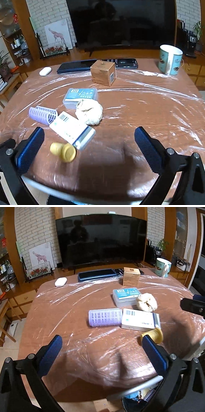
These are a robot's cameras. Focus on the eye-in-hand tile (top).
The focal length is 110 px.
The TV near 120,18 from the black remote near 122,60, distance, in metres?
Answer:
0.905 metres.
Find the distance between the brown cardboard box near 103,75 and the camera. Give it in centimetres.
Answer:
28.7 centimetres.
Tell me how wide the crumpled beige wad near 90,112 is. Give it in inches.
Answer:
2.2 inches.
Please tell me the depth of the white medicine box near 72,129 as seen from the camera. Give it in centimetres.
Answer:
21.1 centimetres.
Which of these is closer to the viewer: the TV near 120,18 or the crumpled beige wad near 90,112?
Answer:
The crumpled beige wad.
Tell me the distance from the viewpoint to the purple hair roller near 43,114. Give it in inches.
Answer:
9.0 inches.
